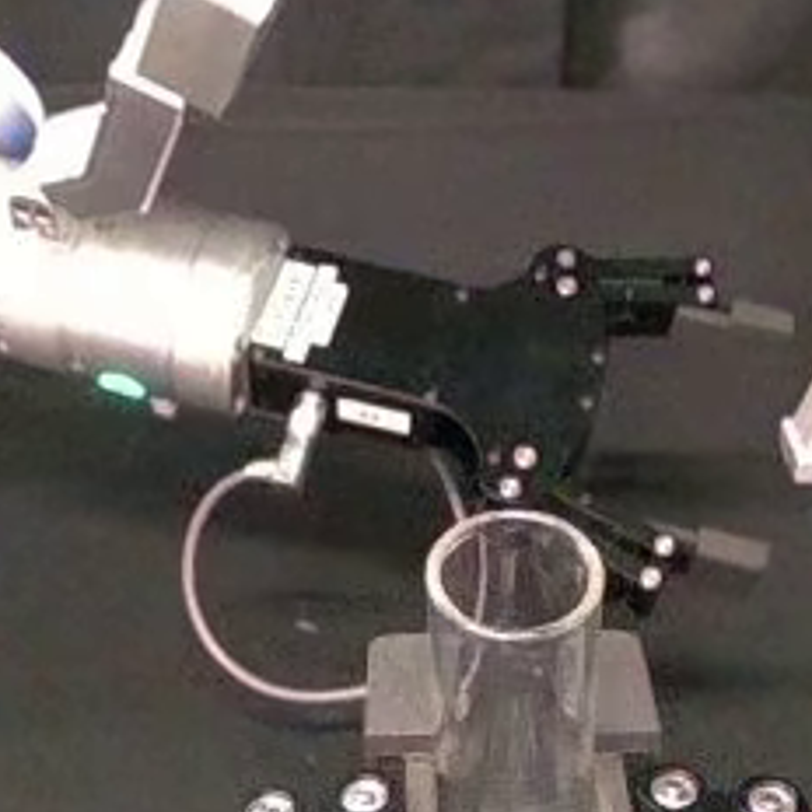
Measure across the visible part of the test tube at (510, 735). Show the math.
Real size ≈ 1.6 cm
Edge pixels: (439, 735), (593, 735)
Size in pixels = 593 − 439 = 154 px
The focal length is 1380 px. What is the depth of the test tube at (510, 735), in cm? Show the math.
Distance = focal length × real size ÷ size in pixels = 1380 × 1.6 ÷ 154 = 14.3 cm
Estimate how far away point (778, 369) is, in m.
0.583
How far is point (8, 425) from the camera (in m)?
0.531
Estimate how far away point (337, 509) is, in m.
0.494
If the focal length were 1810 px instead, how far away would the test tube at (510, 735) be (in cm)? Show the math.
Distance = focal length × real size ÷ size in pixels = 1810 × 1.6 ÷ 154 = 18.8 cm
